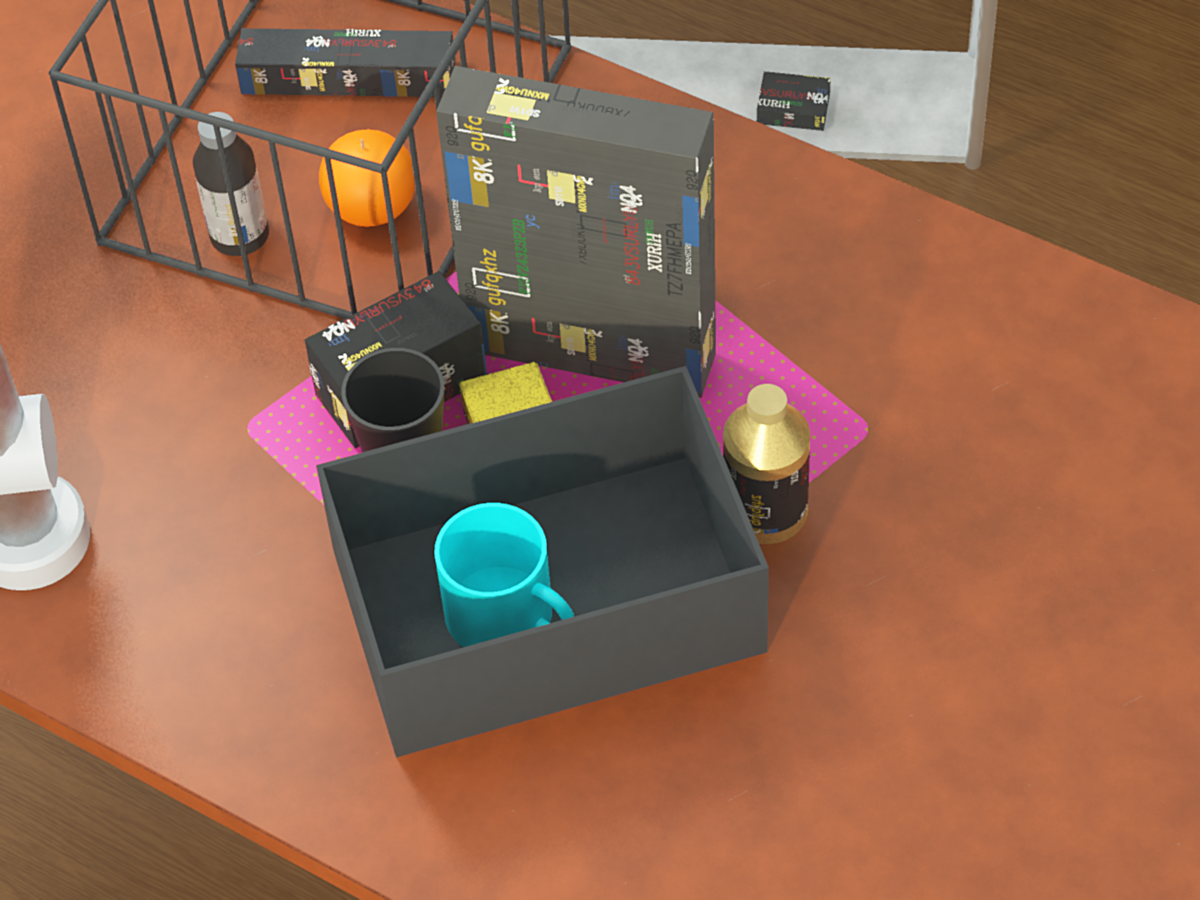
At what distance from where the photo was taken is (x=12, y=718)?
332.4 cm

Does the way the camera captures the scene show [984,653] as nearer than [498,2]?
Yes

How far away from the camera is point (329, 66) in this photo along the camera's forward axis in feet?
8.439

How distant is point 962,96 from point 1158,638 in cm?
169.5

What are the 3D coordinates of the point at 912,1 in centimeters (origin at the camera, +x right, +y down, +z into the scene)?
(42.8, -61.4, 393.7)

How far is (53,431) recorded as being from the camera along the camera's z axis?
7.394 feet

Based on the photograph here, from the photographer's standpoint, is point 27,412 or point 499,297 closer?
point 27,412

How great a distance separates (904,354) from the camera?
2.407 m

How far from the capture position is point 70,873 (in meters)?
3.204

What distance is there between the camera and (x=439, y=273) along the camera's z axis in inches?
93.60

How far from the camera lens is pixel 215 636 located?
2.270 metres

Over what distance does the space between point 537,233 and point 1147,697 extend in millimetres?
596

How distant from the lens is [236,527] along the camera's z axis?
233.1 cm

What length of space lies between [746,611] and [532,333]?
1.109 ft

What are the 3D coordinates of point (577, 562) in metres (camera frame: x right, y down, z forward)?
(-0.018, 0.090, 2.294)

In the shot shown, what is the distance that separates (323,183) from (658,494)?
1.363ft

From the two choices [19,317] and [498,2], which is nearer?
[19,317]
